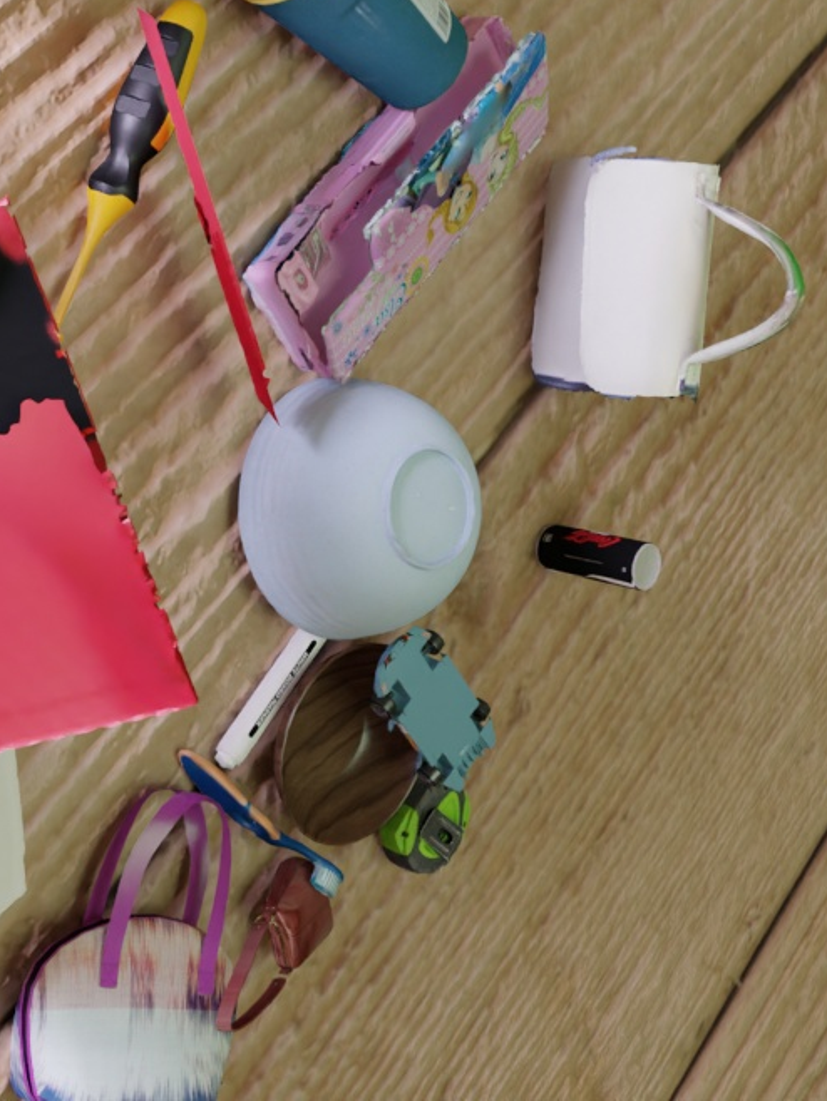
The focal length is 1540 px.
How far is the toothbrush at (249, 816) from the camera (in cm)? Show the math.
Opposite edges: (178, 754), (339, 888)
True span parallel to the image plane ≈ 11.6 cm
Apparent span = √((339 - 178)² + (888 - 754)²) = 209 px
Depth = focal length · true span / apparent span = 1540 · 11.6 / 209 = 85.5 cm
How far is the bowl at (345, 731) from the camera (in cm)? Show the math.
Opposite edges: (345, 647), (345, 845)
True span parallel to the image plane ≈ 11.6 cm
Apparent span = 845 - 647 = 198 px
Depth = focal length · true span / apparent span = 1540 · 11.6 / 198 = 90.2 cm
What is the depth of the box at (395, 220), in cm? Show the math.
Opposite edges: (541, 33), (284, 347)
True span parallel to the image plane ≈ 22.5 cm
Apparent span = √((541 - 284)² + (347 - 33)²) = 406 px
Depth = focal length · true span / apparent span = 1540 · 22.5 / 406 = 85.3 cm
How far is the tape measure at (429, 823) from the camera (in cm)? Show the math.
Opposite edges: (454, 789), (400, 868)
True span parallel to the image plane ≈ 6.0 cm
Apparent span = √((454 - 400)² + (868 - 789)²) = 96 px
Depth = focal length · true span / apparent span = 1540 · 6.0 / 96 = 96.2 cm
